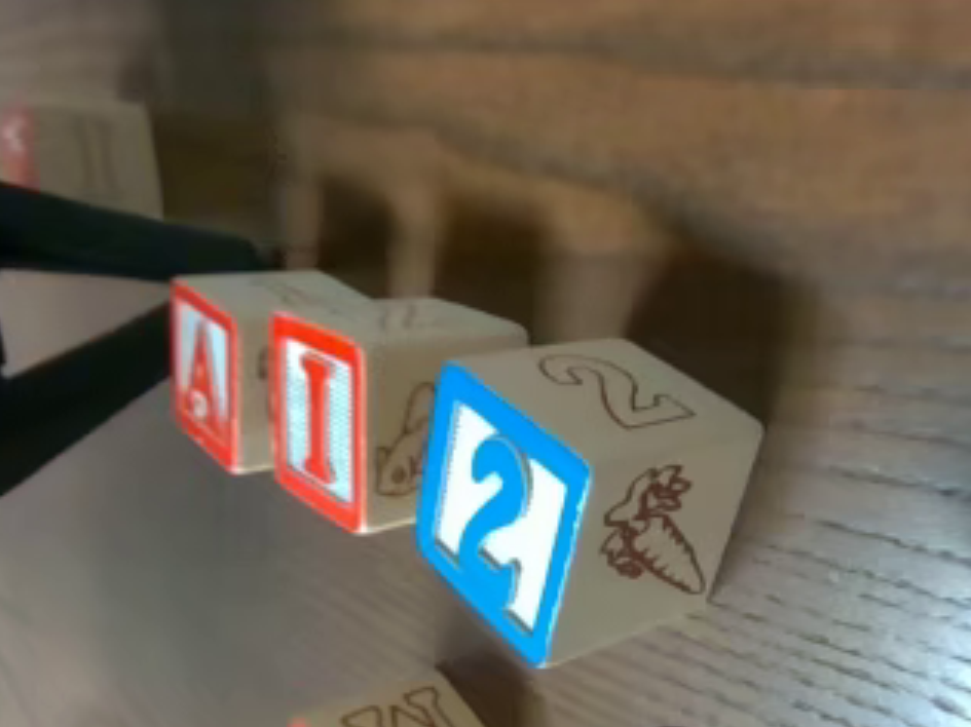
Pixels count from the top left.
[INFO] the cube at <587, 457> depth: 10.9 centimetres
[INFO] estimated width of the cube at <587, 457>: 4.0 centimetres
